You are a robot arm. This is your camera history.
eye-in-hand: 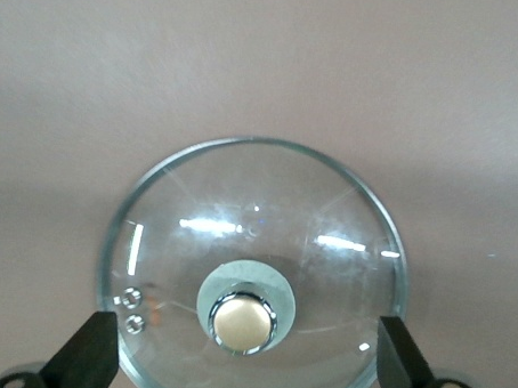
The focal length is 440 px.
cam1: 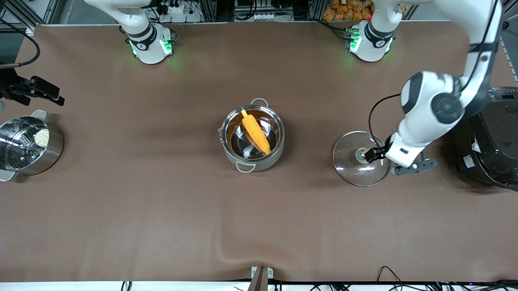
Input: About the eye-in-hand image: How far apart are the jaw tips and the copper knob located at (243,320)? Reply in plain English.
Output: The gap from the gripper tips to the copper knob located at (243,320) is around 132 mm.
